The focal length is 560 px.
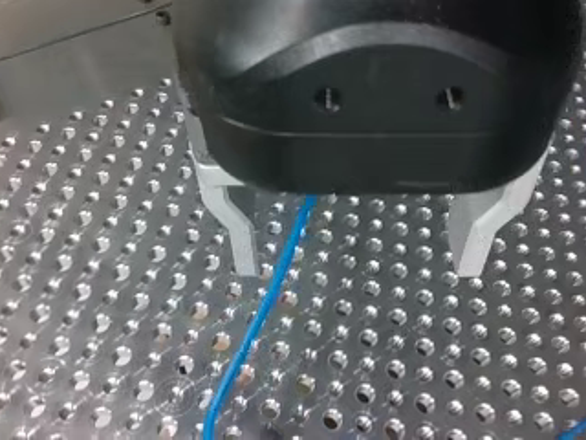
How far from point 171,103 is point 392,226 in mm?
159

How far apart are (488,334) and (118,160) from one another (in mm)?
225

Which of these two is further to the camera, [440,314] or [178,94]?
[178,94]

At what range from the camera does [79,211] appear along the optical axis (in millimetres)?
302

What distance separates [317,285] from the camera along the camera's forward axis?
11.50 inches

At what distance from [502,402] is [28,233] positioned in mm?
250

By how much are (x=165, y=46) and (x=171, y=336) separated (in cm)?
21.3

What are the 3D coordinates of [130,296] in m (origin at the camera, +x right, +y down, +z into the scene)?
(-0.079, 0.037, 0.275)

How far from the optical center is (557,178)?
0.350 meters

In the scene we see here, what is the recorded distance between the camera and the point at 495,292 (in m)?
0.295

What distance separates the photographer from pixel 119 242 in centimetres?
29.3

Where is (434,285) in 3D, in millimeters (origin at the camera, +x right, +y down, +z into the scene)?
(76, 35, 295)

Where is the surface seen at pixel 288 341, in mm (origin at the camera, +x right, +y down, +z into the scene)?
(-2, 59, 268)

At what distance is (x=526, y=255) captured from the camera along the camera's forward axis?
0.311 metres

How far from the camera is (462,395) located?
260 millimetres

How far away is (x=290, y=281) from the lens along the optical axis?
11.34 inches

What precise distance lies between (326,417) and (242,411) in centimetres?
3.8

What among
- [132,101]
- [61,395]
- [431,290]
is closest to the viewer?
[61,395]

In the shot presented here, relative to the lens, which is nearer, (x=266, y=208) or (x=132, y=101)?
(x=266, y=208)

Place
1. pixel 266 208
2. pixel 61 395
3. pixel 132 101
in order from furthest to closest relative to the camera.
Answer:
pixel 132 101 > pixel 266 208 > pixel 61 395

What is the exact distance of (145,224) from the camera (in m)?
0.301

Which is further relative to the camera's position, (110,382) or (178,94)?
(178,94)

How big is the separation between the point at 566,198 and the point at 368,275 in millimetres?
144
